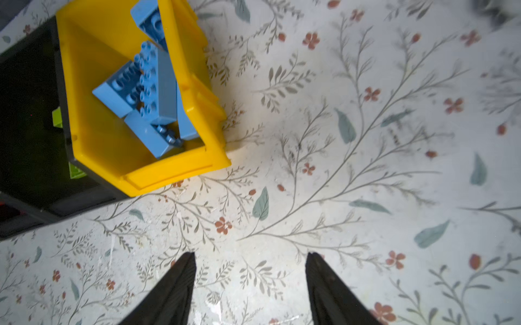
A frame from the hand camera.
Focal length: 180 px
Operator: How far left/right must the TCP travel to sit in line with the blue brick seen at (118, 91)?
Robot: 13.4 cm to the left
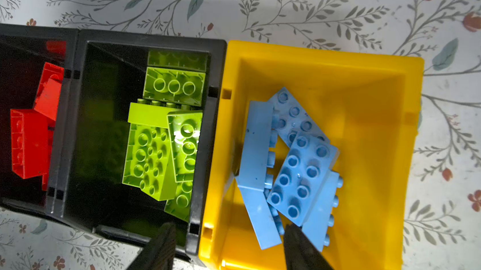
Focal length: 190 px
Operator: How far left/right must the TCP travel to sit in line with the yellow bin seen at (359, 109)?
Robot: 10.7 cm to the right
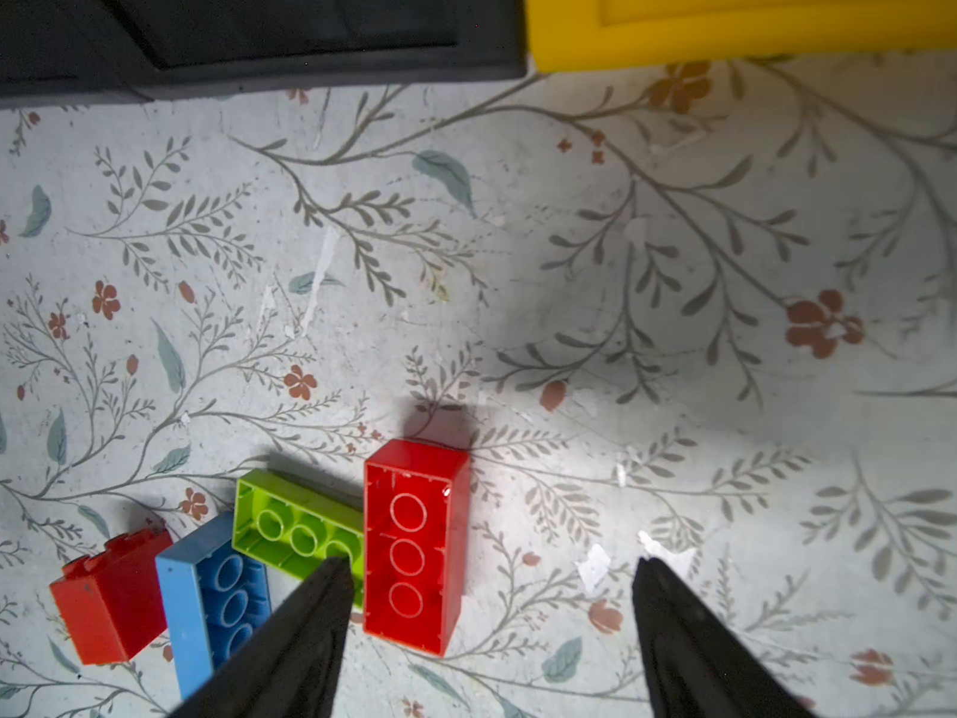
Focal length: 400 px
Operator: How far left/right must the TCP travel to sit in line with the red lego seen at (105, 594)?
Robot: 16.6 cm to the left
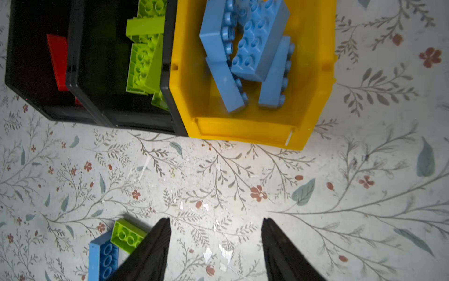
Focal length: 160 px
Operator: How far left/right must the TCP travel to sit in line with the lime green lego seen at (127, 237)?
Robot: 13.3 cm to the left
